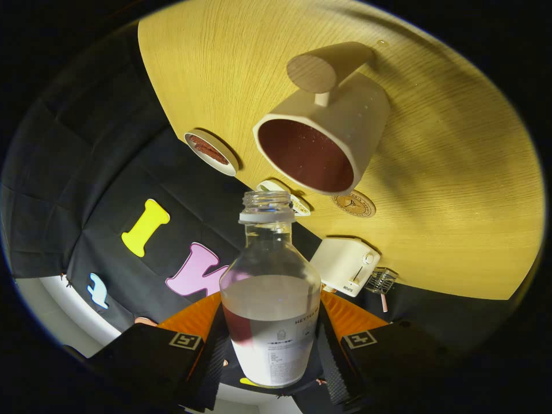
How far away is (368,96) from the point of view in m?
0.12

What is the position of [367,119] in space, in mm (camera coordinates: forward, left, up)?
(122, -72, 80)

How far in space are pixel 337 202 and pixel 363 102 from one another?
289 millimetres

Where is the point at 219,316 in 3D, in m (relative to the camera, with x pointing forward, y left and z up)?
(0.099, 0.037, -0.081)

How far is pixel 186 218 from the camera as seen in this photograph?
28.97 inches

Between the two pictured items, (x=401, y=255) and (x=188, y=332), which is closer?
(x=188, y=332)

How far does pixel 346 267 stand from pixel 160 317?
89.4cm

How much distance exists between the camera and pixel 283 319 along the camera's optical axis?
8.4cm

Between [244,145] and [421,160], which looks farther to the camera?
[244,145]

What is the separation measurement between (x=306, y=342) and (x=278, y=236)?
0.09 meters

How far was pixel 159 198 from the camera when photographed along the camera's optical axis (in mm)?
734

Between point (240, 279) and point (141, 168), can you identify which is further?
point (141, 168)

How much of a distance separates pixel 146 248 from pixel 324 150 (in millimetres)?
854

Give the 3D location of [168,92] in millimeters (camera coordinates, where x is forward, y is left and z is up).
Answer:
(366, 299, 372)

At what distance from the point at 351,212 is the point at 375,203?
0.08 m

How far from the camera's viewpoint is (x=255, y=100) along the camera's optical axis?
10.27 inches

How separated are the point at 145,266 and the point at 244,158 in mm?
715

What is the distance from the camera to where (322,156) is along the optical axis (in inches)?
7.51

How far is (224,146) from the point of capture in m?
0.47

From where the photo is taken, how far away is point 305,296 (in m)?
0.09

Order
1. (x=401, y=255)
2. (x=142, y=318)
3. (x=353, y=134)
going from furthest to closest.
(x=142, y=318), (x=401, y=255), (x=353, y=134)

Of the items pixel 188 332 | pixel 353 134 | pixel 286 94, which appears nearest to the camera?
pixel 188 332

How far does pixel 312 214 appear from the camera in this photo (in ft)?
1.78
